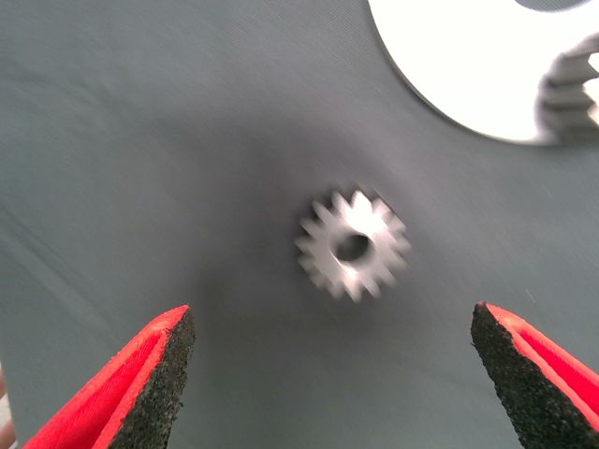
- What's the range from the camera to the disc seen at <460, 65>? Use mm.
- 133 millimeters
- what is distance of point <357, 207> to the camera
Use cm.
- 13.2 centimeters
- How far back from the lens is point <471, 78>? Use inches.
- 5.3 inches
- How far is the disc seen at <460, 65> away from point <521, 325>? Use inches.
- 3.9 inches
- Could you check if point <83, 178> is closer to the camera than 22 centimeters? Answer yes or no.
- yes
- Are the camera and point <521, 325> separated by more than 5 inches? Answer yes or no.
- no
